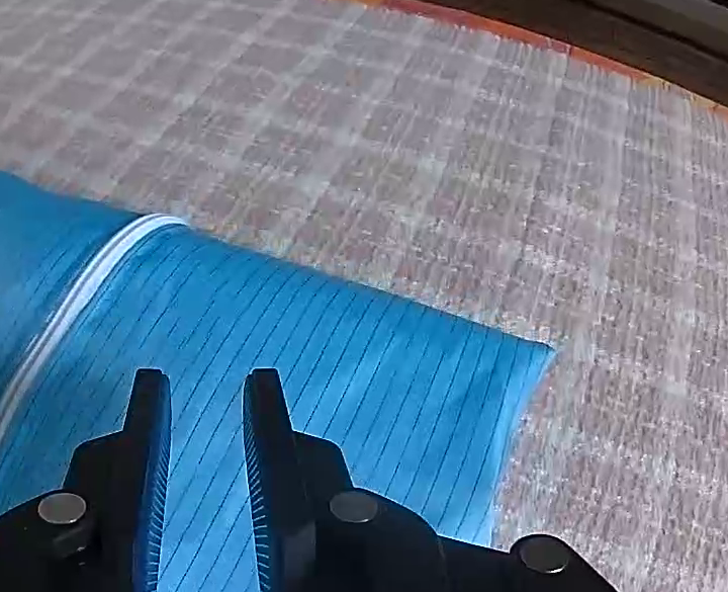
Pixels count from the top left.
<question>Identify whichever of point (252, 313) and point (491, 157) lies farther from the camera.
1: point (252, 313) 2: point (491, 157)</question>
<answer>2</answer>
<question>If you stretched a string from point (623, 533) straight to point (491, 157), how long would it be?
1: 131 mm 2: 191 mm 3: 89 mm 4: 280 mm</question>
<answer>2</answer>
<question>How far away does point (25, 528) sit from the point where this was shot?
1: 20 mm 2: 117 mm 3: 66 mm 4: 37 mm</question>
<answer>3</answer>
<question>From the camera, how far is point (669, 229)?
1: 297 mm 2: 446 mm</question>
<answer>1</answer>
